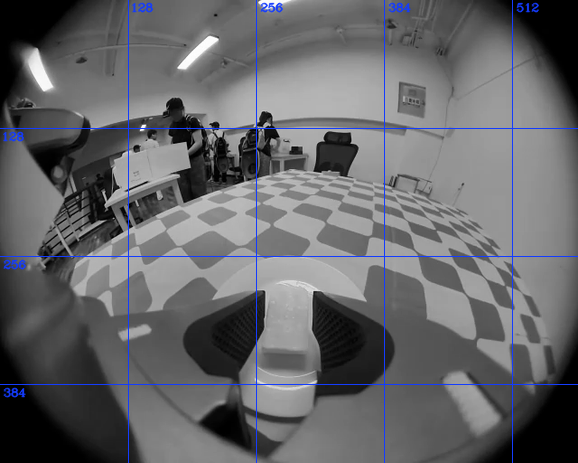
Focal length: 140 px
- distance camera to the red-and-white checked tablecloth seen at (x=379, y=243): 21.0 cm
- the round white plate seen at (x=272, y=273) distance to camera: 15.4 cm
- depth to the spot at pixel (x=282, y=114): 238.9 cm
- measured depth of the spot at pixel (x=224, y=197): 38.2 cm
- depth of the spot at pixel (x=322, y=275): 15.2 cm
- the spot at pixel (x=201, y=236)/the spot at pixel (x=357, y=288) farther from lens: the spot at pixel (x=201, y=236)
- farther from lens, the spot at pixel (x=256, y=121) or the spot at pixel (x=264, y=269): the spot at pixel (x=256, y=121)
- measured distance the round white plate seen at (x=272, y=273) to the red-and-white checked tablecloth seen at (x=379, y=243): 18.6 cm
